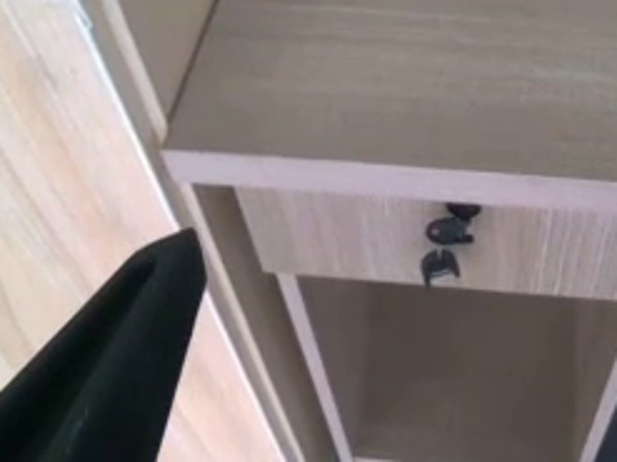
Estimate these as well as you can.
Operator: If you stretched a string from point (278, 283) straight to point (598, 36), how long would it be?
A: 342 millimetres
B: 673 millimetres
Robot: A: 342 millimetres
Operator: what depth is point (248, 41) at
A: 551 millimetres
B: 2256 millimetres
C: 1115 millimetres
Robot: A: 551 millimetres
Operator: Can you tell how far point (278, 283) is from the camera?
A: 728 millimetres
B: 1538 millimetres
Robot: A: 728 millimetres
